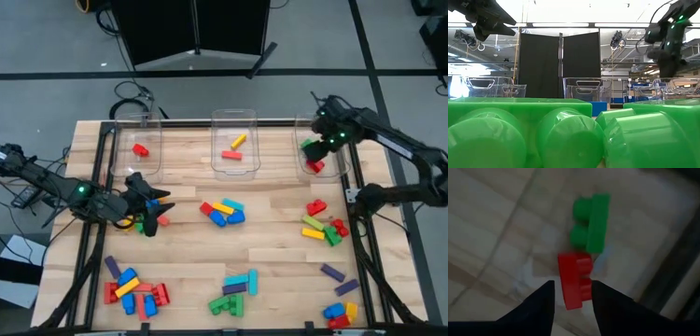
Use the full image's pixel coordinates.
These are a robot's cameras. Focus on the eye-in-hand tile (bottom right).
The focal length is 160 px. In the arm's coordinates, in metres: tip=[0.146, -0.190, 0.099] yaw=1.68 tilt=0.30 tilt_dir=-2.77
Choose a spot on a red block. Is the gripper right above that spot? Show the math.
Red block: at (575, 280)
Going straight down, the gripper lands at: (573, 272)
Gap right in the image ≈ 0.002 m
Gap up in the image ≈ -0.008 m
Image right, in the arm's axes = (cos(yaw), sin(yaw)) = (cos(1.68), sin(1.68)) = (-0.109, 0.994)
Image up, in the arm's axes = (-sin(yaw), cos(yaw)) = (-0.994, -0.109)
Move = gap right * image right + gap up * image up = 0.002 * (-0.109, 0.994) + (-0.008) * (-0.994, -0.109) = (0.008, 0.003) m
Target = tip + move = (0.146, -0.190) + (0.008, 0.003) = (0.154, -0.187) m
Distance to move = sqrt(0.008^2 + 0.003^2) = 0.009 m
Lined up (within 0.02 m)? 0.009 < 0.02, so yes
